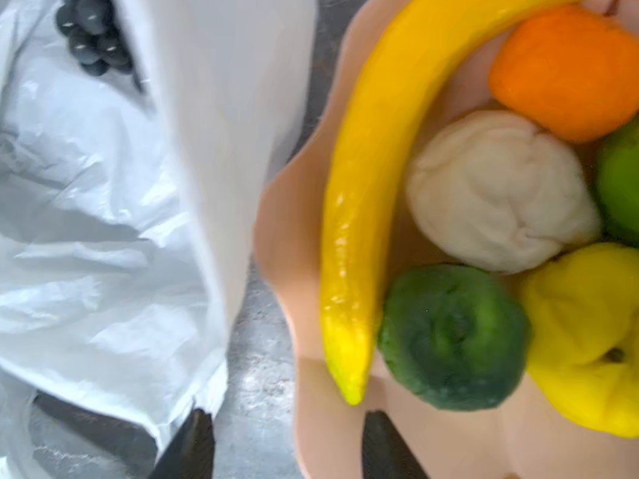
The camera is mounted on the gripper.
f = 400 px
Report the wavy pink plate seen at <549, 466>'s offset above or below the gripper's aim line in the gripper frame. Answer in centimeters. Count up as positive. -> -9.3
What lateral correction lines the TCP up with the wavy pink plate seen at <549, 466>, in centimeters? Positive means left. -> -11.7
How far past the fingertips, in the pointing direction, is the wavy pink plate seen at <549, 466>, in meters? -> 0.047
